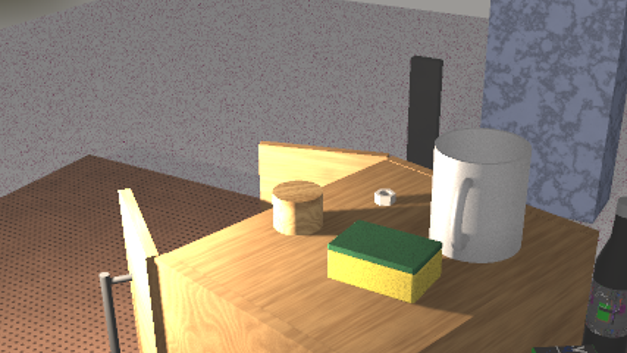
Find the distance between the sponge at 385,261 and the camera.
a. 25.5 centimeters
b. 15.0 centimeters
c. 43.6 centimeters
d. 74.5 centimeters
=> d
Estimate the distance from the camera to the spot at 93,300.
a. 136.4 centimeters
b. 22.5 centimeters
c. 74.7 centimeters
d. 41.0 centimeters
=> a
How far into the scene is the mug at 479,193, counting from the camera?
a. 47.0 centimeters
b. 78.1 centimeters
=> b
